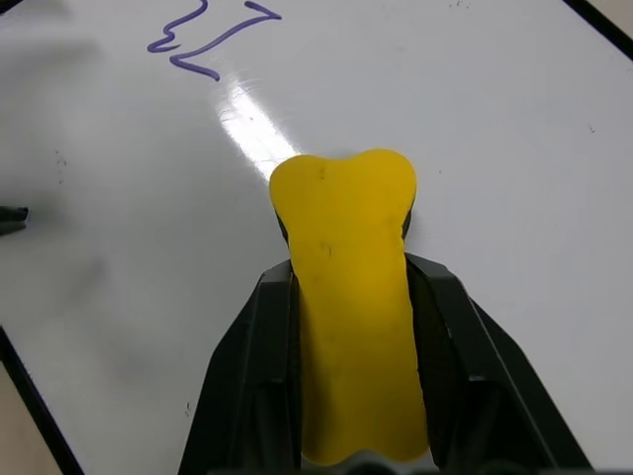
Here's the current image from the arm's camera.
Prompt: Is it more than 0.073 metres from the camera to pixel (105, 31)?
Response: Yes.

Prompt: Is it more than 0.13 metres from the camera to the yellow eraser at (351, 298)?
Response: No.

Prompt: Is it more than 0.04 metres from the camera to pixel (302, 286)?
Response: Yes.

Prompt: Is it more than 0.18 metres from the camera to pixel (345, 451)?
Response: No.

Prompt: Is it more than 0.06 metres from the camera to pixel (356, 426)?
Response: Yes.

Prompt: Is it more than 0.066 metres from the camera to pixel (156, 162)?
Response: Yes.

